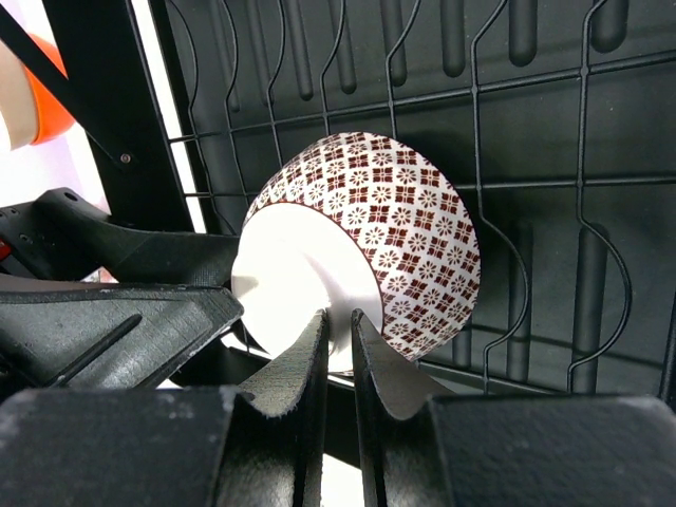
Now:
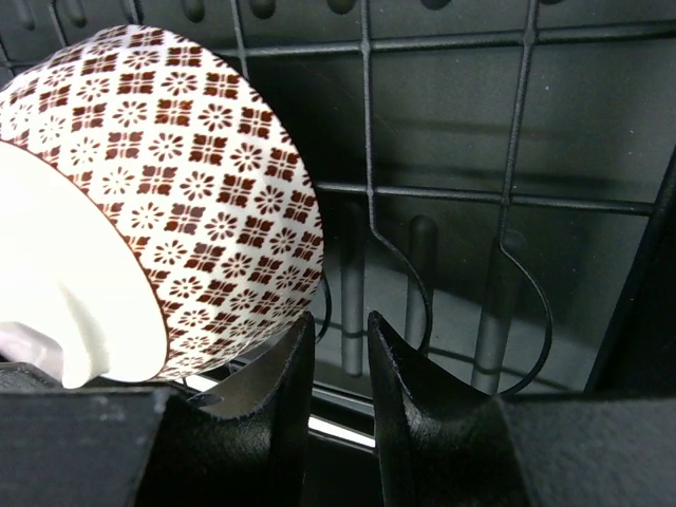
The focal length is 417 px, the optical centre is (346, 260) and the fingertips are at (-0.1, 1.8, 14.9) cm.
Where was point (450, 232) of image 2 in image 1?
[543, 226]
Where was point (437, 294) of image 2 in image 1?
[536, 281]
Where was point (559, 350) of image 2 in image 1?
[646, 327]
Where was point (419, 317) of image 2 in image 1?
[522, 306]
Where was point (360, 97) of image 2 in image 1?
[471, 125]
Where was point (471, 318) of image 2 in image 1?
[567, 305]
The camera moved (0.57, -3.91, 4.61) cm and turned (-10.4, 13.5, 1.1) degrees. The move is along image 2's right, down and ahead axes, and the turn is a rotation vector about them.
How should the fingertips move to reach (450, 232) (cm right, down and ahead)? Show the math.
Match in image 1: (543, 226)
Lens distortion: small
Without the rotation = (543, 226) rotated by (10.4, -13.5, -1.1) degrees = (436, 151)
Parallax in y = 151 - 232 = -81 px
Pixels from centre = 151 - 260 = -109 px
Depth = (focal length × move down - pixels from centre × move ahead) / parallax = (417 × (-3.91) - (-109) × 4.61) / (-81) = (-1630.47 - (-502.49)) / (-81) = -1127.98 / (-81) = 13.9 cm
Right of the camera = (x - centre x) × depth / focal length = (450 - 346) × 13.9 / 417 = 3.5 cm
Down from the camera = (y - centre y) × depth / focal length = (232 - 260) × 13.9 / 417 = -0.9 cm
From the fingertips = (right, down, depth) - fingertips = (3.5, -0.9, 13.9) - (-0.1, 1.8, 14.9) = (3.6, -2.7, -1.0) cm
Between the fingers? no
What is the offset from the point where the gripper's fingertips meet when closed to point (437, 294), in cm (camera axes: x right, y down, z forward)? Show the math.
Match in image 1: (536, 281)
Lens distortion: small
Without the rotation = (536, 281) rotated by (10.4, -13.5, -1.1) degrees = (427, 203)
Parallax in y = 203 - 294 = -91 px
Pixels from centre = 203 - 260 = -57 px
Depth = (focal length × move down - pixels from centre × move ahead) / parallax = (417 × (-3.91) - (-57) × 4.61) / (-91) = (-1630.47 - (-262.77)) / (-91) = -1367.7 / (-91) = 15.0 cm
Right of the camera = (x - centre x) × depth / focal length = (437 - 346) × 15.0 / 417 = 3.3 cm
Down from the camera = (y - centre y) × depth / focal length = (294 - 260) × 15.0 / 417 = 1.2 cm
From the fingertips = (right, down, depth) - fingertips = (3.3, 1.2, 15.0) - (-0.1, 1.8, 14.9) = (3.4, -0.6, 0.1) cm
Between the fingers? maybe
